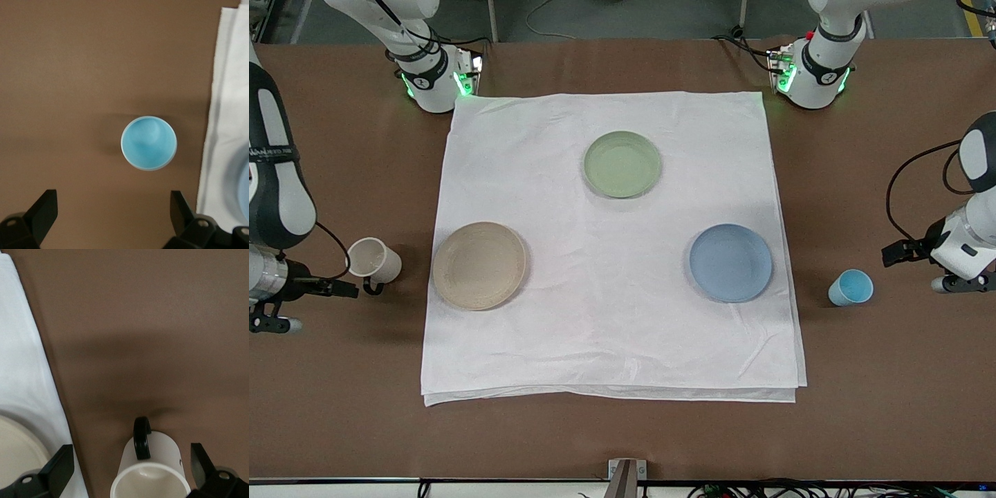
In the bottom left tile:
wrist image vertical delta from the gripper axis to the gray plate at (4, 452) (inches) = down 3.2
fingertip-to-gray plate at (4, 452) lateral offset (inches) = left 8.4
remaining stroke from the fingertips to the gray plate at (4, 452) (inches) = 5.8
